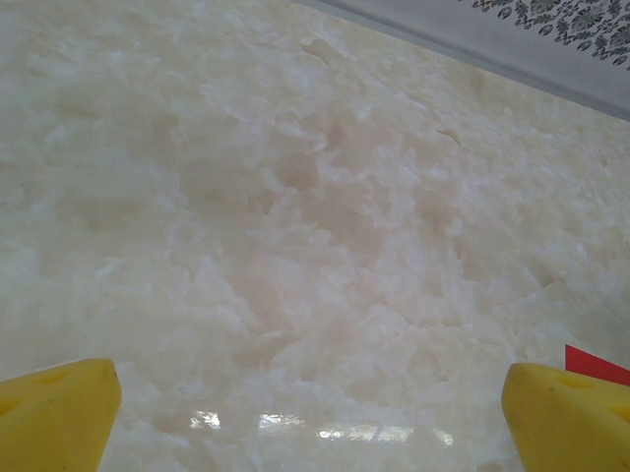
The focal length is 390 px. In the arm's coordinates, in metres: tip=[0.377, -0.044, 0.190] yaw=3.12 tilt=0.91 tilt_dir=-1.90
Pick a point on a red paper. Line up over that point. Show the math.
Red paper: pixel (583, 363)
Going straight down, the gripper lands at: (209, 393)
Offset right in the picture ≈ 0.329 m
Offset up in the picture ≈ 0.029 m
Picture right, in the arm's axes = (cos(yaw), sin(yaw)) = (cos(3.12), sin(3.12)) = (-1.000, 0.022)
Picture up, in the arm's axes = (-sin(yaw), cos(yaw)) = (-0.022, -1.000)
Move = offset right × picture right + offset up × picture up = 0.329 × (-1.000, 0.022) + 0.029 × (-0.022, -1.000) = (-0.330, -0.022) m
New position = tip + move = (0.377, -0.044) + (-0.330, -0.022) = (0.047, -0.066) m
Length of the move = √((-0.330)² + (-0.022)²) = 0.331 m
Lined up before the move (within 0.02 m)? 0.331 ≥ 0.02, so no
